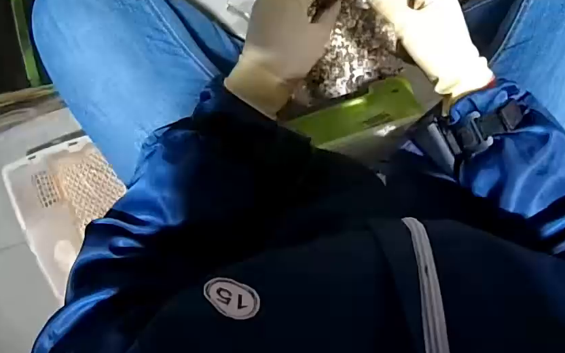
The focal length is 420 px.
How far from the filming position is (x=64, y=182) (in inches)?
35.50

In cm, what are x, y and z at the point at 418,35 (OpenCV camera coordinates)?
(12.2, -12.5, 34.6)

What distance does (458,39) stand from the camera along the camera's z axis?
34.4 centimetres

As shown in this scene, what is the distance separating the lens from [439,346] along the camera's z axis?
184mm

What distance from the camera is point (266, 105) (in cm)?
36.2

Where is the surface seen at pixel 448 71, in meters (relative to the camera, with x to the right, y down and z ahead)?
(0.145, -0.090, 0.337)

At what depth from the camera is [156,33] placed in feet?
1.273

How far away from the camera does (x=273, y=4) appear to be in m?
0.333

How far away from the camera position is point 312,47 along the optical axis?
36.3 cm

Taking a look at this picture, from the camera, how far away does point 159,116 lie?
390 millimetres

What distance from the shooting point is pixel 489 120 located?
13.22 inches
